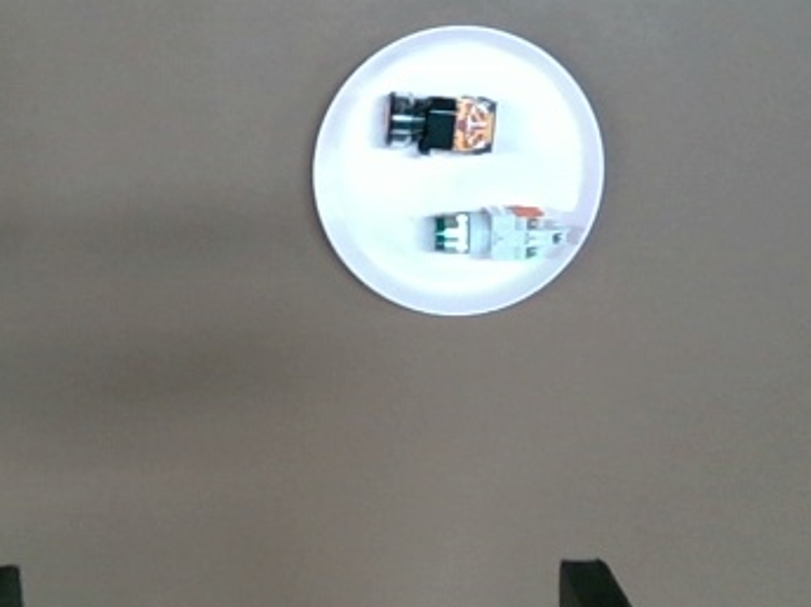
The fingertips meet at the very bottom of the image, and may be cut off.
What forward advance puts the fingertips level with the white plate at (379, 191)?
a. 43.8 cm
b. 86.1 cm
a
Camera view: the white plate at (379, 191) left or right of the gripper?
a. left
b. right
b
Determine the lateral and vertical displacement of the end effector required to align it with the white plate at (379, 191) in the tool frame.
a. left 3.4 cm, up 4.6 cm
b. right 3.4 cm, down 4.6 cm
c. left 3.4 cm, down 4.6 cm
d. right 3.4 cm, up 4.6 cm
d
